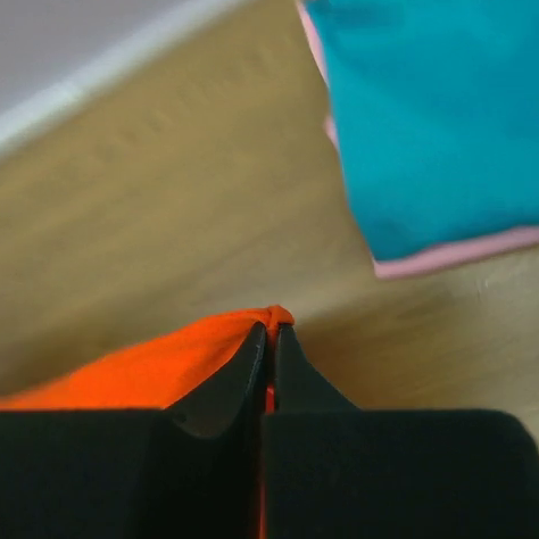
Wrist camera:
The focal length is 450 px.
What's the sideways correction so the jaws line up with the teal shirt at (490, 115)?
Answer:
Looks like 11.5 centimeters right.
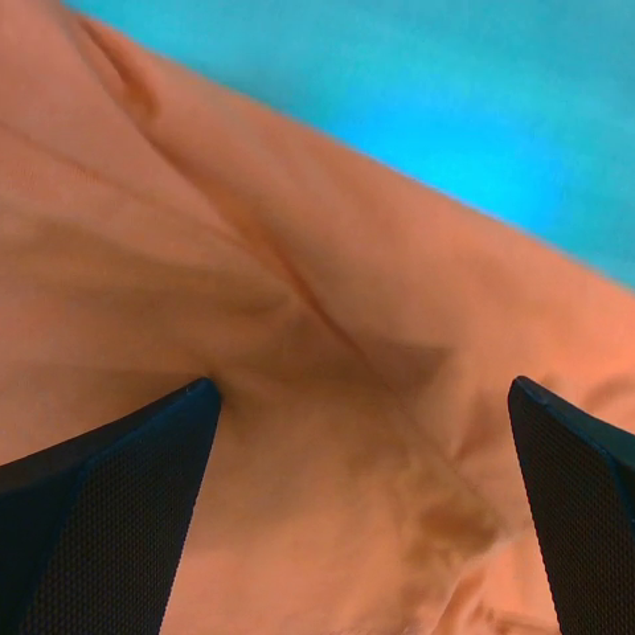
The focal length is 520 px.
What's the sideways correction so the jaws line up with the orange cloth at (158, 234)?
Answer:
Looks like 5.2 centimeters left.
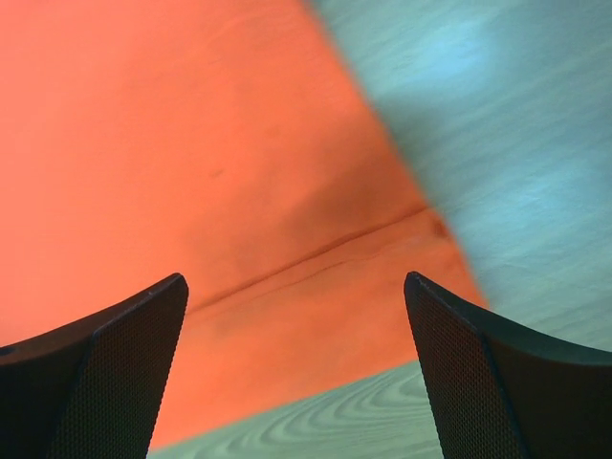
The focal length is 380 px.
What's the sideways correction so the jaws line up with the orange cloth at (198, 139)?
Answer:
Looks like 5.5 centimeters left.
